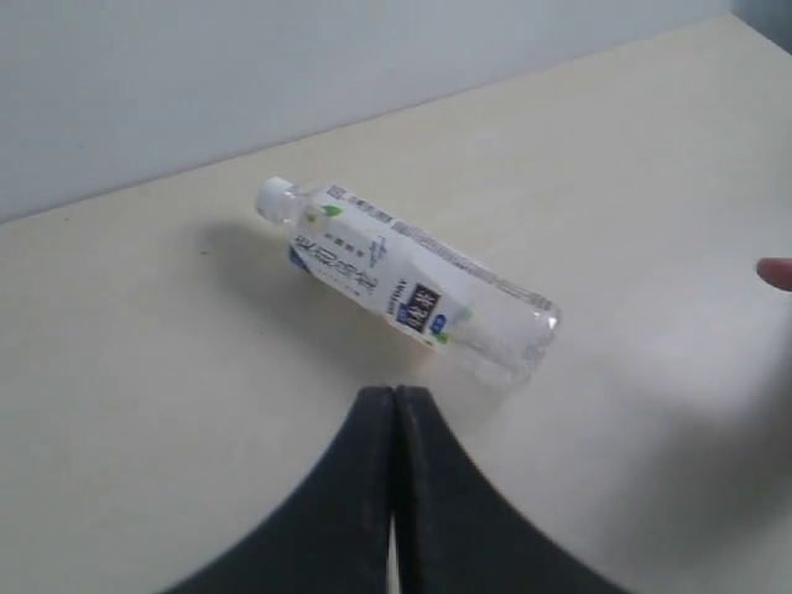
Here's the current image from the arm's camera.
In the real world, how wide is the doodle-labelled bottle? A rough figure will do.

About 58mm.

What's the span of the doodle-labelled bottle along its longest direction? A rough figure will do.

210mm.

